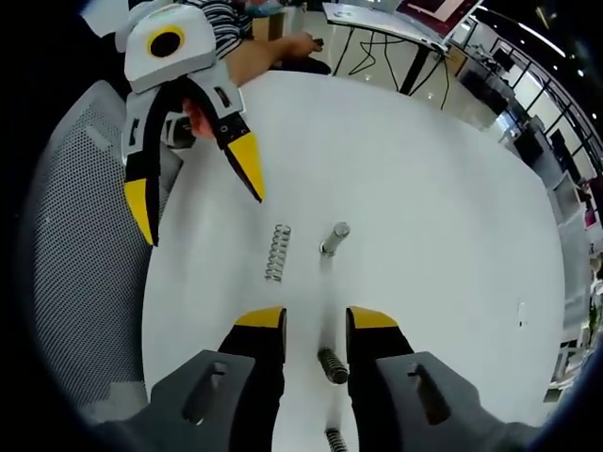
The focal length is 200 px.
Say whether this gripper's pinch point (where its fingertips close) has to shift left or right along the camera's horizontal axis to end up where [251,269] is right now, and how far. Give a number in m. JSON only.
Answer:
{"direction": "left", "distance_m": 0.059}

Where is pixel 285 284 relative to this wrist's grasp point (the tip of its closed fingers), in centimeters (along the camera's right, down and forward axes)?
(-2.7, -0.4, 5.4)

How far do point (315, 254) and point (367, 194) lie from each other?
0.096m

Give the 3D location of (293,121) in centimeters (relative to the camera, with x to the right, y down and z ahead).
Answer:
(-2.3, -14.6, 26.3)

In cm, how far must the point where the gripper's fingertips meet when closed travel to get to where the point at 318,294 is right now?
5.4

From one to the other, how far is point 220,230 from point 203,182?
0.069 m

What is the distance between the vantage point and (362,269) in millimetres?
191

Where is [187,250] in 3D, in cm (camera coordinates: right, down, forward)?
(-12.8, 2.9, 18.1)

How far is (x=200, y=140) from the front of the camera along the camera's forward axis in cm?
23.9

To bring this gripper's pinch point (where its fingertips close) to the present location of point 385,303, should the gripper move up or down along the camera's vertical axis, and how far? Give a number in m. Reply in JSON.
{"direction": "down", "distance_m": 0.020}

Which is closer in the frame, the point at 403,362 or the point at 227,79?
the point at 403,362

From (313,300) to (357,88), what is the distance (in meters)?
0.384

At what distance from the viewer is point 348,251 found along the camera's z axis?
19.7cm

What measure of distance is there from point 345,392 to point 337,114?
1.198 feet

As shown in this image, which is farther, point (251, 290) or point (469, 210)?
point (469, 210)

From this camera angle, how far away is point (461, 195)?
24.9 centimetres

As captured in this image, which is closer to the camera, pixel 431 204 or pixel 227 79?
pixel 227 79

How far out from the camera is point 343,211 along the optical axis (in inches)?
8.46

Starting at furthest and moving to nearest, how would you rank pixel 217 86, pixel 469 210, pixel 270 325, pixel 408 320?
pixel 469 210
pixel 408 320
pixel 217 86
pixel 270 325

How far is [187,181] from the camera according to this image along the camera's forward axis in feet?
0.695

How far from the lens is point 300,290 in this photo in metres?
0.178

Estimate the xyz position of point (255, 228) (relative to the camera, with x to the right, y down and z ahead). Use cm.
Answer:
(-5.4, 0.6, 19.8)

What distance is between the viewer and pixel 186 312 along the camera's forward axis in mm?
156

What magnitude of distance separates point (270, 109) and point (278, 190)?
0.503ft

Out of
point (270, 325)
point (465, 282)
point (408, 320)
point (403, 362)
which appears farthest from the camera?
point (465, 282)

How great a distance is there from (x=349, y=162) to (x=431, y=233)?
0.457 ft

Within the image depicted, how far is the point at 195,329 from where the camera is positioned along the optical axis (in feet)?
0.496
